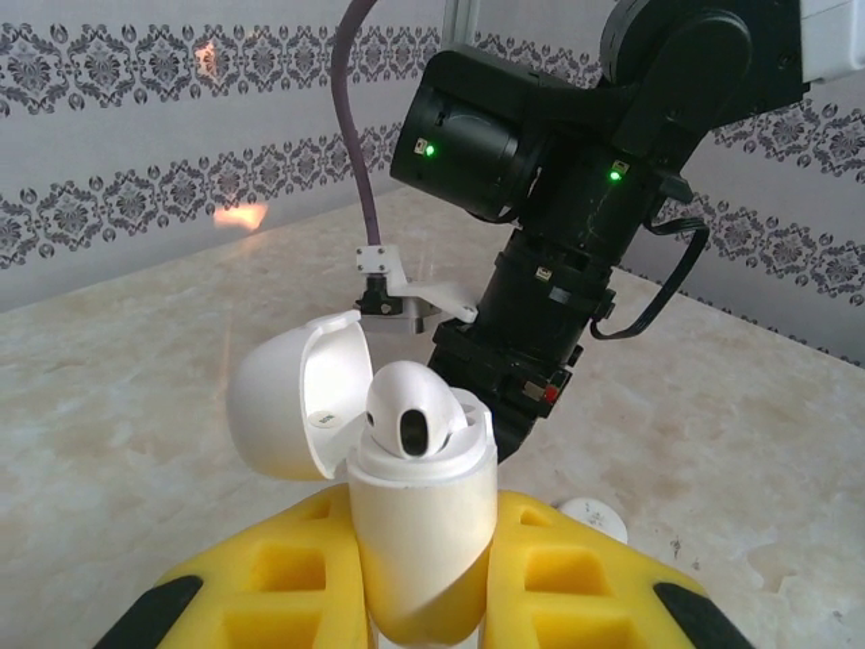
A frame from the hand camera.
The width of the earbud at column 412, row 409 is 1.4 centimeters.
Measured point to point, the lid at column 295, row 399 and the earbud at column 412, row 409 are 1.5 centimeters apart.
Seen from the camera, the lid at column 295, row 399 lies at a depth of 6.6 centimeters.
